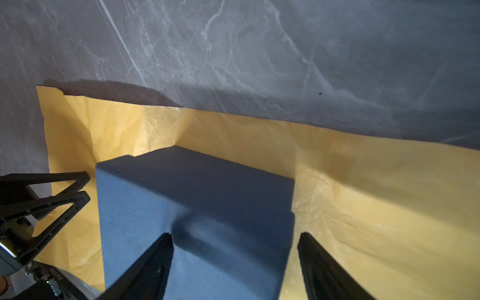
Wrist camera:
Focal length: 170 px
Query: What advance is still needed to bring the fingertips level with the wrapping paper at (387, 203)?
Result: 2.8 cm along the approach axis.
